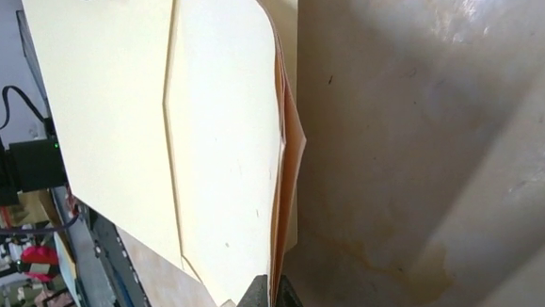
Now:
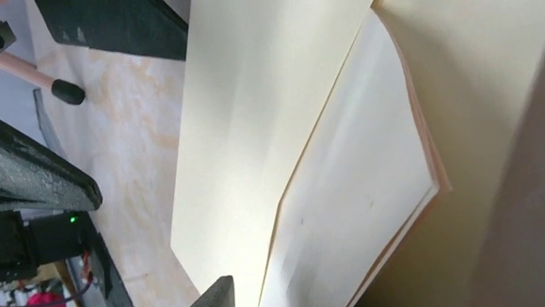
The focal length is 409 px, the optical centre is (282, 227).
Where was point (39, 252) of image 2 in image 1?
[19, 178]
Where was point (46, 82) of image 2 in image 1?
out of view
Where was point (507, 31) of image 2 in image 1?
out of view
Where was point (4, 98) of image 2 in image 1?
out of view
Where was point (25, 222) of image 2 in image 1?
[6, 147]
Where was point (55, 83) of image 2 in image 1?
out of view
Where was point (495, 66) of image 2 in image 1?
out of view
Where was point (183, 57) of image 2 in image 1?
out of view
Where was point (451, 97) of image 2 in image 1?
out of view
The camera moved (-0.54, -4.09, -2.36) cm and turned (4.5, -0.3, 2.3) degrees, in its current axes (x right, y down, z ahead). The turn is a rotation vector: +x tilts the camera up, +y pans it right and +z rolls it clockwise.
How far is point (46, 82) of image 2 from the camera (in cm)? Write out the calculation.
Match in image 1: out of view, so can't triangulate
Depth ≈ 38.7 cm
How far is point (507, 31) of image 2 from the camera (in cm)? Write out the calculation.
Match in image 1: out of view, so can't triangulate
Depth ≈ 7.9 cm
